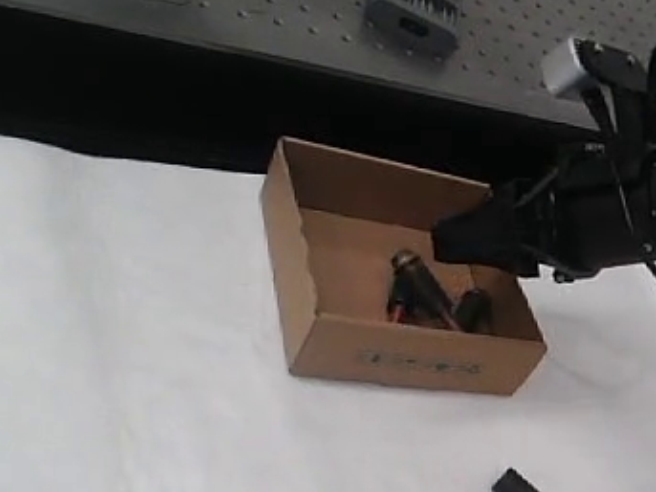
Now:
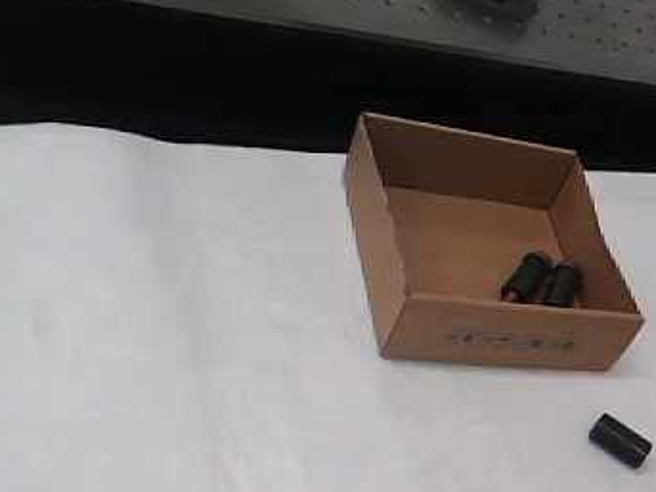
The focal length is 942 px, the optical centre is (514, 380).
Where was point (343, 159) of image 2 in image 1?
[261, 180]
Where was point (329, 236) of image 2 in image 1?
[243, 254]
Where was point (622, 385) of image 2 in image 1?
[525, 410]
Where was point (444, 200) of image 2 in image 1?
[360, 224]
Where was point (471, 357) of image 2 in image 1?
[378, 377]
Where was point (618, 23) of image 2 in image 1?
[536, 64]
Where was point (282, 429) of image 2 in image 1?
[185, 442]
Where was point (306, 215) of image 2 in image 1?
[221, 233]
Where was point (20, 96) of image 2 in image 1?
out of view
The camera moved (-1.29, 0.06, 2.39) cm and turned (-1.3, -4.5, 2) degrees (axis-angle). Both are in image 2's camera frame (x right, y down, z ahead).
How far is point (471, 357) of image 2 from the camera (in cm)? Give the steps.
Same point in image 1: (378, 377)
Lens distortion: small
Corrected for the turn = (378, 377) rotated by (1.3, 4.5, -2) degrees = (452, 359)
Shift in x = 452 − 471 = -19 px
Pixels from centre = 452 − 514 = -62 px
Depth = (focal length × move right − pixels from centre × move ahead) / shift = (942 × (-1.29) − (-62) × 2.39) / (-19) = (-1215.18 − (-148.18)) / (-19) = -1067 / (-19) = 56.2 cm
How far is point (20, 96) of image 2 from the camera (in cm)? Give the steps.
Same point in image 1: out of view, so can't triangulate
Depth by eye ≈ 59.0 cm
